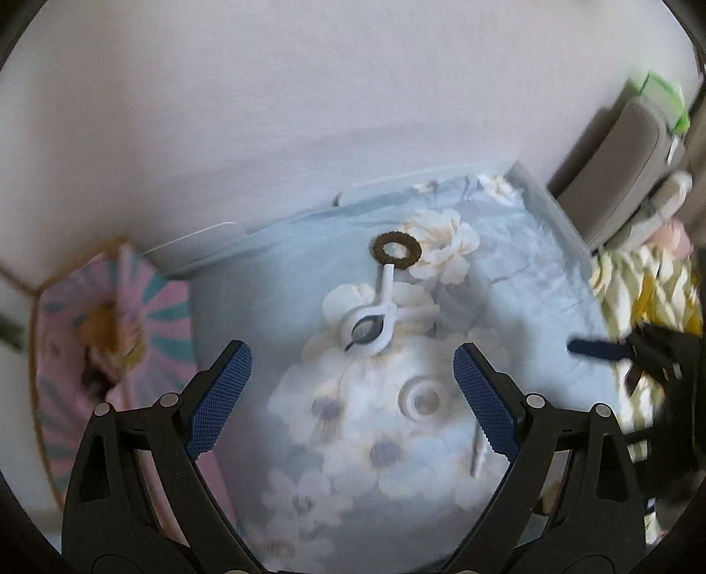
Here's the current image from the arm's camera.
how far the spot at 197,394 from the spot at 249,109
Use centimetres.
=> 18.3 centimetres
How much more distant than the spot at 197,394 is the spot at 377,301? Use centimetres.
=> 19.3 centimetres
Say whether the spot at 316,483 is located less than 30 centimetres from the camera that shot this. Answer yes or no.
=> yes
Which one is closer to the lens, the spot at 233,393 or the spot at 560,380, in this image?
=> the spot at 233,393
Okay, the spot at 249,109 versus the spot at 317,177: which one's closer to the camera?
=> the spot at 249,109
